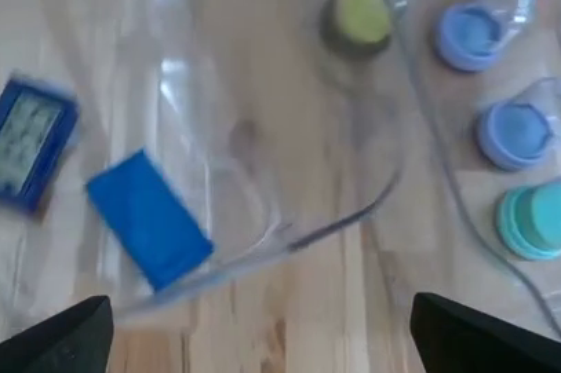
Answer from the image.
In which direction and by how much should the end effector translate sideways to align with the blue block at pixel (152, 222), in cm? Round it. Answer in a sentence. Centering the tool tip on the blue block at pixel (152, 222) calls for a sideways translation of 5 cm to the left.
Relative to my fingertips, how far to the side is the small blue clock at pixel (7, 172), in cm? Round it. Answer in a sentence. Lining my fingers up with the small blue clock at pixel (7, 172) takes a sideways move of 12 cm to the left.
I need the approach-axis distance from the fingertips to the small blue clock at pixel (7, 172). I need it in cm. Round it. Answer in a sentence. Along the tool axis, the small blue clock at pixel (7, 172) sits beyond the tool tip by 11 cm.
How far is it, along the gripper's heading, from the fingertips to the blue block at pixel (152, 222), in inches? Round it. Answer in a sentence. The fingertips would draw even with the blue block at pixel (152, 222) after a forward move of 4 in.
